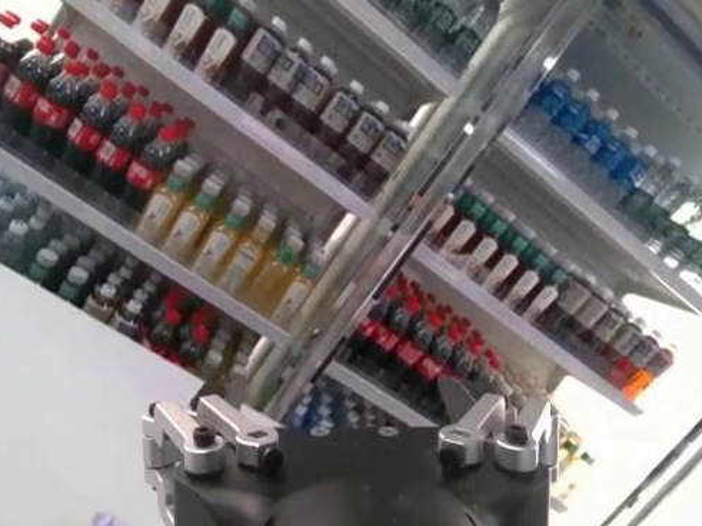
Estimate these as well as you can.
Of the spot at pixel (446, 292) and the spot at pixel (39, 173), the one nearer the lens is the spot at pixel (39, 173).
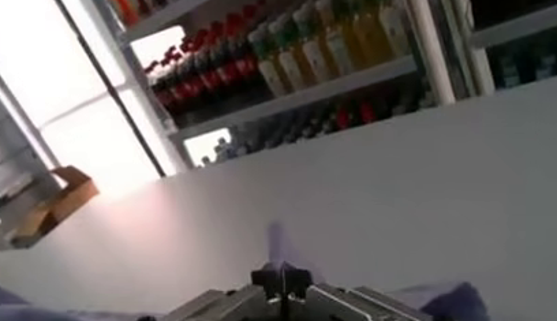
Of the spot at pixel (422, 96) and the spot at pixel (456, 28), the one nearer the lens is the spot at pixel (456, 28).
